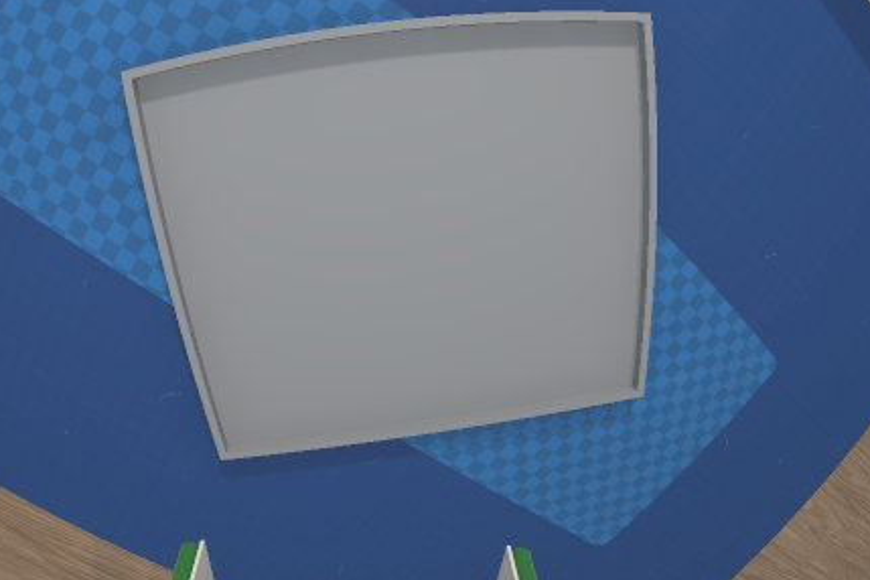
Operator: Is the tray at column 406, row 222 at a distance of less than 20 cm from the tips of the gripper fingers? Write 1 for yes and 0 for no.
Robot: 0
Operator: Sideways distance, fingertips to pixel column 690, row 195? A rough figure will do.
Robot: Right by 20 cm
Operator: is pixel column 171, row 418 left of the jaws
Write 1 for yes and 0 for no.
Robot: 1
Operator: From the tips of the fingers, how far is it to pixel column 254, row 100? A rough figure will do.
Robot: 25 cm
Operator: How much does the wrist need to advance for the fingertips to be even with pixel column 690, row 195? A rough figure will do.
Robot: 25 cm
